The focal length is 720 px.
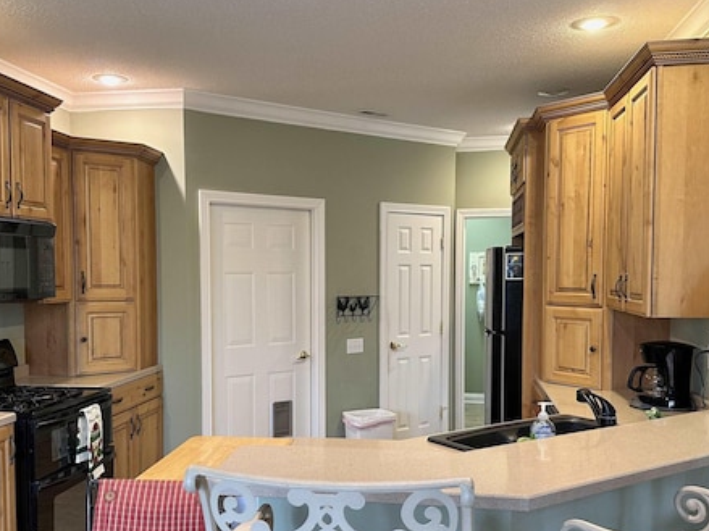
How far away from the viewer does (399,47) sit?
3.70 m

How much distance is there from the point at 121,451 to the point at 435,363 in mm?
2860

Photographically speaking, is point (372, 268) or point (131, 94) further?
point (372, 268)

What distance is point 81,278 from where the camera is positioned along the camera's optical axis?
162 inches

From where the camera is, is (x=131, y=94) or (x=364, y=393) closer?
(x=131, y=94)

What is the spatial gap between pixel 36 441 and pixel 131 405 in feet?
3.51

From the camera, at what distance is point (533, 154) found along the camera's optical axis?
4.17 m

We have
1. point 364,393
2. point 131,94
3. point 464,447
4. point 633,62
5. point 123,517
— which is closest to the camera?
point 123,517

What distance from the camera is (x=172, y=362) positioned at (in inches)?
181

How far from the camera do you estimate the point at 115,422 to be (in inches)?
151

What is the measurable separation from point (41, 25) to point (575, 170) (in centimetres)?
265

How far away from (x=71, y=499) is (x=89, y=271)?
55.2 inches

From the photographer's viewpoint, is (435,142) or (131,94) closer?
(131,94)

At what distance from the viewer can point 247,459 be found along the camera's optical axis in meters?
1.77

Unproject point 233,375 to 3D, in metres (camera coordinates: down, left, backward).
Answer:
(0.75, 0.83, -4.83)

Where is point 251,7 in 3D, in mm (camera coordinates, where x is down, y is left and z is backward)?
(-1098, 444, -3115)

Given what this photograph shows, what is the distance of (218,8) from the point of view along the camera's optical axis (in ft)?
10.3

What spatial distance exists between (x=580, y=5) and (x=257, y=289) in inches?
108

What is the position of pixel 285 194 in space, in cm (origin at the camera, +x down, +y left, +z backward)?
(-50, 50, -510)

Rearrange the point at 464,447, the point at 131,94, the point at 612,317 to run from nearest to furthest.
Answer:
the point at 464,447, the point at 612,317, the point at 131,94

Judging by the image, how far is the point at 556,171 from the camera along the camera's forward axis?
380 cm

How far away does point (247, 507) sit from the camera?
1.32 m

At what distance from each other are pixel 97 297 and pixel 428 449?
8.97ft
